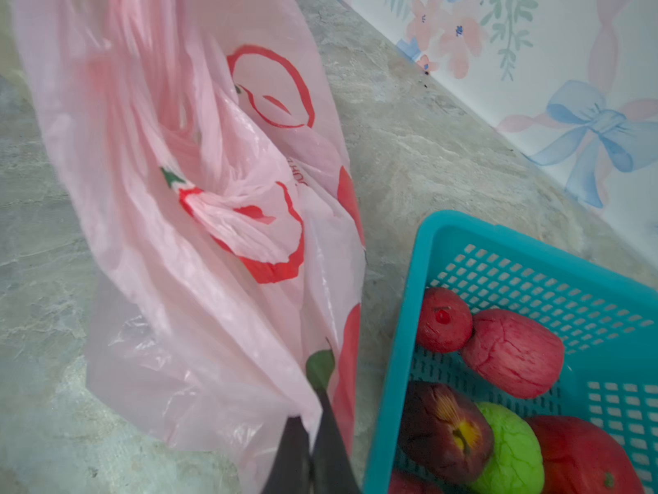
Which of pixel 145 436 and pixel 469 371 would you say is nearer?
pixel 145 436

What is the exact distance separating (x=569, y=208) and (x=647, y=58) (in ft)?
0.582

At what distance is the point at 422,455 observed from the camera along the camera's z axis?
202 millimetres

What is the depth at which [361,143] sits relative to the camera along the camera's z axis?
1.319 ft

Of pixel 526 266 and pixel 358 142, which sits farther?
pixel 358 142

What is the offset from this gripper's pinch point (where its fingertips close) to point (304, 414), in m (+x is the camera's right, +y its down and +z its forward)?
(-0.004, -0.007, -0.018)

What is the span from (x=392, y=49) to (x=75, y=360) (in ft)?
2.015

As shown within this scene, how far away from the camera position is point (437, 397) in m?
0.206

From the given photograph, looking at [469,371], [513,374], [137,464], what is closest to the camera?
[137,464]

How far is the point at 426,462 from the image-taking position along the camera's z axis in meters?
0.201

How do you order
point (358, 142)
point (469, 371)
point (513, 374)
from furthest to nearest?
point (358, 142) > point (469, 371) > point (513, 374)

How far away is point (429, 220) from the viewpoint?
23.2 centimetres

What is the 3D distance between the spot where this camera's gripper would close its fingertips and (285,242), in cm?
5.5

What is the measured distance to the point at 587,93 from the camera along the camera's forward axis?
37.9 cm

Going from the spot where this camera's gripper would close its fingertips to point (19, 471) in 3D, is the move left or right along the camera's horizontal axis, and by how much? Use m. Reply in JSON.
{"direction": "left", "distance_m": 0.229}

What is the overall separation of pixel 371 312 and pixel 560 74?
40.1cm

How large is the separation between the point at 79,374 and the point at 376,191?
355 millimetres

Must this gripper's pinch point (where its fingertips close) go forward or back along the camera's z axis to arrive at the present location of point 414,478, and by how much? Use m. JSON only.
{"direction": "forward", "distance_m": 0.122}

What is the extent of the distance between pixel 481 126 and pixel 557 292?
31.5 centimetres

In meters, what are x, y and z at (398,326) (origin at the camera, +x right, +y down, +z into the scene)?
(0.048, 0.052, 0.196)

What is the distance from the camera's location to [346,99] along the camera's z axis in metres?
0.433

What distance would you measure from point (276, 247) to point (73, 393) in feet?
0.837

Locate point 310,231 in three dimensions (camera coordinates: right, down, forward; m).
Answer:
(-0.008, -0.006, 0.112)

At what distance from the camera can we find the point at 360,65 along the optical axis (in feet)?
1.557

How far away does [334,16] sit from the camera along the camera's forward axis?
52.1cm

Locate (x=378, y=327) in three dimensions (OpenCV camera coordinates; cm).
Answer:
(5.1, 7.9, 29.7)

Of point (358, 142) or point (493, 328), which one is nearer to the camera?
point (493, 328)
